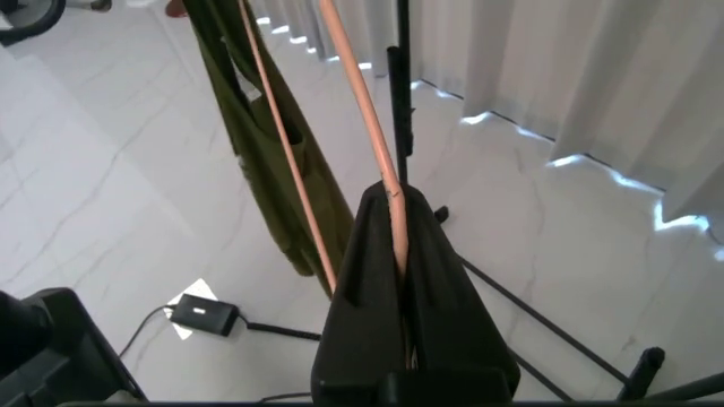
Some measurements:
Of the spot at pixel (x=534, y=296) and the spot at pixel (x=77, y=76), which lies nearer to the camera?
the spot at pixel (x=534, y=296)
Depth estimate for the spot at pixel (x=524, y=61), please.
1.31 m
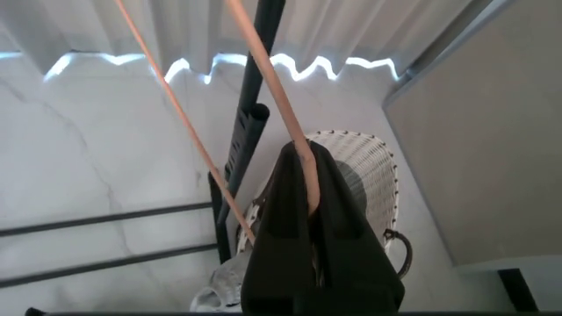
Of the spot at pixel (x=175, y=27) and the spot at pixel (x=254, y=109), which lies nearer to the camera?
the spot at pixel (x=254, y=109)
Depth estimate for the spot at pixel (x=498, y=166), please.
0.97 m
